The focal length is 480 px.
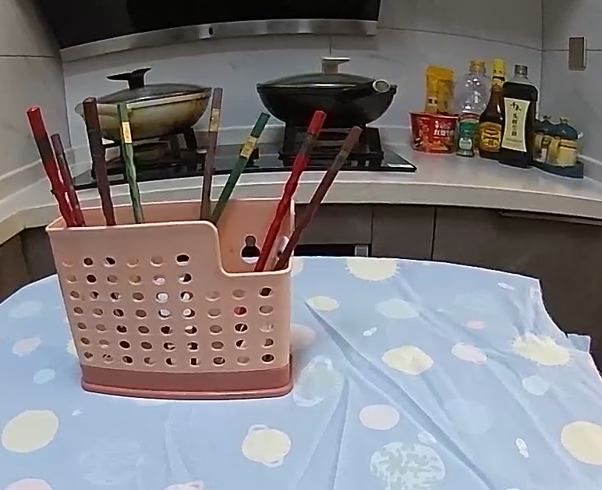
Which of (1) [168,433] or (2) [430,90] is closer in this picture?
(1) [168,433]

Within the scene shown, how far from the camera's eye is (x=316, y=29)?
1.26m

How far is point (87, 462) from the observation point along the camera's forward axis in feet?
0.96

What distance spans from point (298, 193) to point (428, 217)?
245 millimetres

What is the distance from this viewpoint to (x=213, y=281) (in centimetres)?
33.7

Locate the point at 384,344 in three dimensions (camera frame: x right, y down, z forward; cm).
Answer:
(7.8, 9.2, 44.3)

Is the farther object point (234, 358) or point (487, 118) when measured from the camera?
point (487, 118)

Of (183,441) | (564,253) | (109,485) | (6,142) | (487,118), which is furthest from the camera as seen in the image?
(487,118)

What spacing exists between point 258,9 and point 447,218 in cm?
77.2

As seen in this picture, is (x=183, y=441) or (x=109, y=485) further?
(x=183, y=441)

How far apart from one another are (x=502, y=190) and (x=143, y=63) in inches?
40.65

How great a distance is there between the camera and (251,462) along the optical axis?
297 millimetres

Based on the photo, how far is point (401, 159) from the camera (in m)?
1.04

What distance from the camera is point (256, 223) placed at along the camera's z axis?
1.266ft

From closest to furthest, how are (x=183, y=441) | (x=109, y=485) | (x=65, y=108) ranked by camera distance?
(x=109, y=485)
(x=183, y=441)
(x=65, y=108)

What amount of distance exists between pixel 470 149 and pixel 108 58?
3.444ft

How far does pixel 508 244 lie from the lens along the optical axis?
90.6 cm

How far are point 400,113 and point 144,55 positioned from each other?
75.7 cm

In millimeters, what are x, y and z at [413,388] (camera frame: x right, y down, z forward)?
(93, 114, 375)

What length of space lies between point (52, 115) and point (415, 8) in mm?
1072

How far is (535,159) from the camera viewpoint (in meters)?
1.16

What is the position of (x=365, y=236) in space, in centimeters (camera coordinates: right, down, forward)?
(11.9, -1.8, 89.8)

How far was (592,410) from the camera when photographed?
1.121ft
